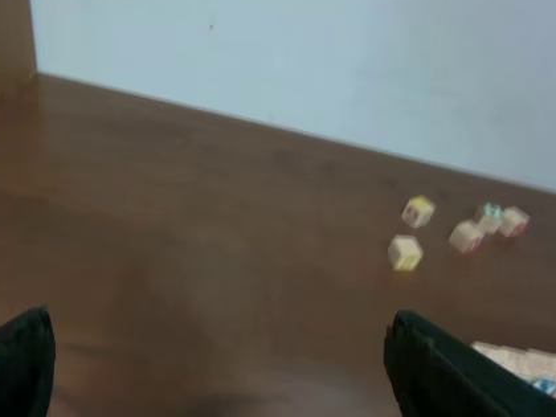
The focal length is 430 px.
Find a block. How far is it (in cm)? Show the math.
Pixel: (405, 250)
Edges: (405, 236), (405, 270)
Apparent span = 270 - 236 = 34 px
True span ≈ 4.6 cm
Distance from the camera = focal length × true span / apparent span = 430 × 4.6 / 34 = 58.2 cm
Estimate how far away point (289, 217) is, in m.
0.63
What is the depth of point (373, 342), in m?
0.48
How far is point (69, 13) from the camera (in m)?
0.80
